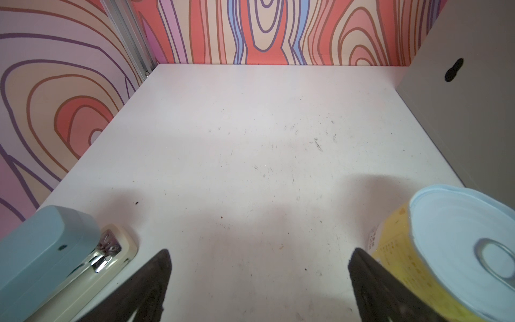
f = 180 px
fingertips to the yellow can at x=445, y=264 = 0.10 meters
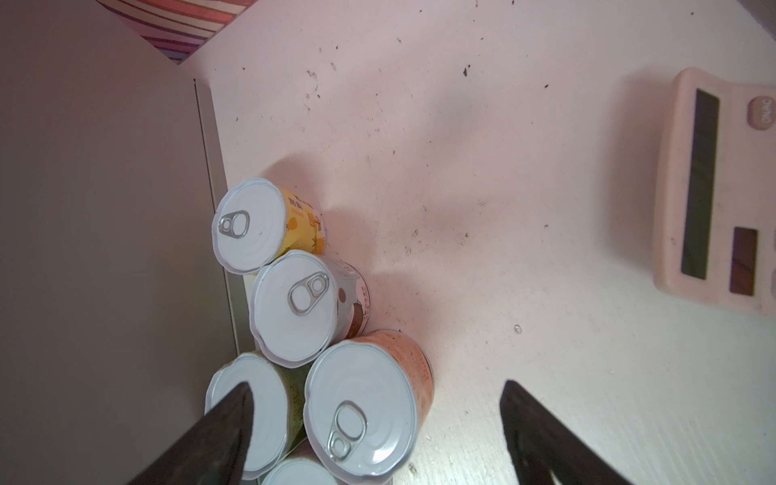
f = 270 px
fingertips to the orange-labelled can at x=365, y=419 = 0.08 meters
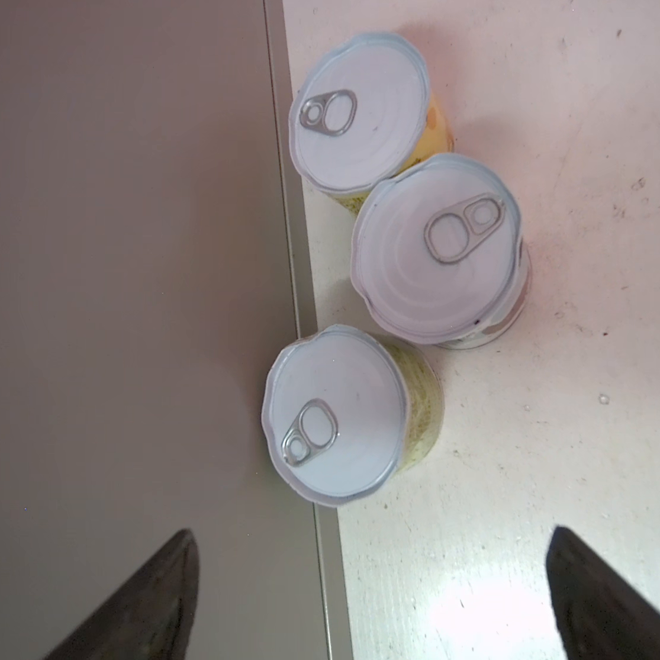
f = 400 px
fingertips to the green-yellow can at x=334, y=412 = 0.09 meters
